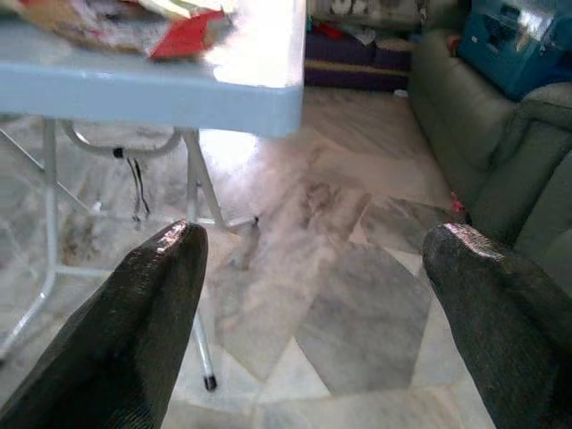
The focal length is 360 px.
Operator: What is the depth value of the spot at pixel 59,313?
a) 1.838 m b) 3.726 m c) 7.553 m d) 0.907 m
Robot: d)
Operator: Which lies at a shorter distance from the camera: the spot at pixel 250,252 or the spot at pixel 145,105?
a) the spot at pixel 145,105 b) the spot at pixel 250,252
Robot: a)
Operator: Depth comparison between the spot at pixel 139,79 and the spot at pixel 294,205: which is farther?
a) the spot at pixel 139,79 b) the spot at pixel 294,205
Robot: b)
